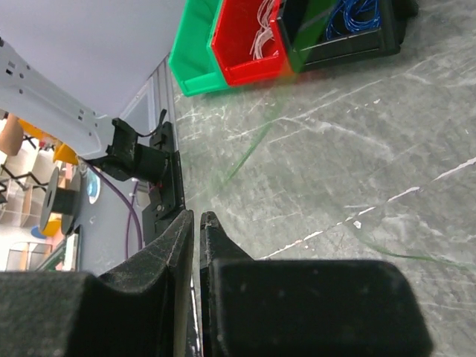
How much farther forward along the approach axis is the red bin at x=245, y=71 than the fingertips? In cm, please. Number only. 32.1
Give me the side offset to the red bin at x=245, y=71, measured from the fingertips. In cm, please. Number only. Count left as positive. -5.3
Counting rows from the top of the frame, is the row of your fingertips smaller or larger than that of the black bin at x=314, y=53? larger
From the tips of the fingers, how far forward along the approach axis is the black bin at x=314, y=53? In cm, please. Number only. 25.9
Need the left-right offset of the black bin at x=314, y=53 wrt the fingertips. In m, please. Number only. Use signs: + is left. -0.123
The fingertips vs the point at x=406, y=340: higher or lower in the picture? higher
